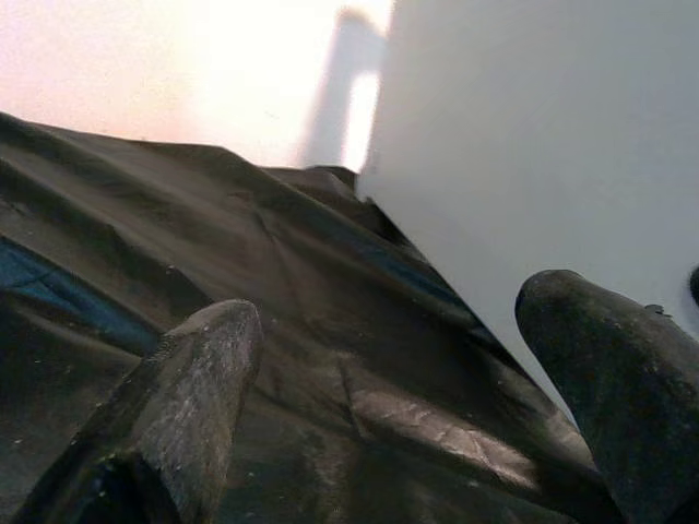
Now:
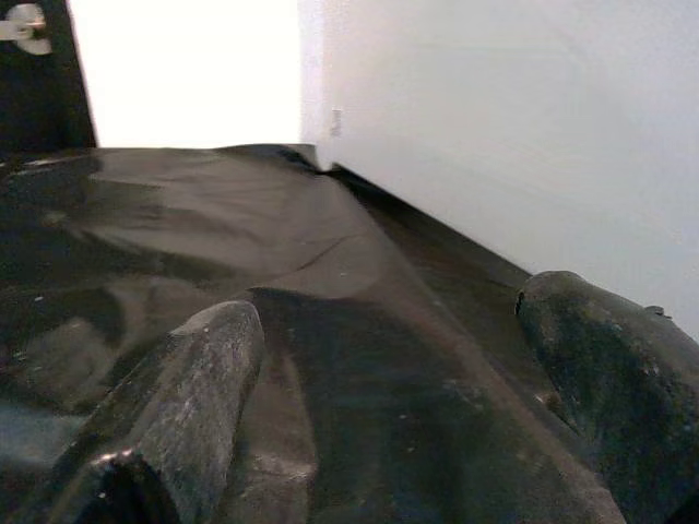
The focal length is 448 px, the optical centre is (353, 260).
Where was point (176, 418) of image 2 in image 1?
on the gripper
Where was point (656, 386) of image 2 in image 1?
on the gripper
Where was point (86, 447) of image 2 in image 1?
on the gripper
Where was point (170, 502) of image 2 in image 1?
on the gripper
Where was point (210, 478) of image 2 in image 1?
on the gripper
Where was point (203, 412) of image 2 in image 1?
on the gripper
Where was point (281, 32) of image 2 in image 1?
[195, 25]
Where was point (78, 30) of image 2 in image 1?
out of view
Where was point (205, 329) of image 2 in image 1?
on the gripper
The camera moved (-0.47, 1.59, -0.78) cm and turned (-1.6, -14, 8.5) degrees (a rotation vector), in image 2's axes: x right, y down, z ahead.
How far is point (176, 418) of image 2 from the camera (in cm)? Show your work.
Same point in image 1: it moves with the camera, so can't triangulate
Depth by eye ≈ 6.5 cm
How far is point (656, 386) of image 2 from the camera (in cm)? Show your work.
Same point in image 1: it moves with the camera, so can't triangulate
Depth by eye ≈ 6.3 cm
